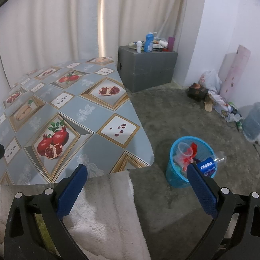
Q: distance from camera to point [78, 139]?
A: 0.223 metres
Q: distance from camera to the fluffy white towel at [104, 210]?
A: 0.214 metres
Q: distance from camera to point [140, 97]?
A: 1.063 metres
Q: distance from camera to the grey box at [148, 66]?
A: 0.975 metres
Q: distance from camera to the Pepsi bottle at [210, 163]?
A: 0.419 metres
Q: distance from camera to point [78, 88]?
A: 0.341 metres
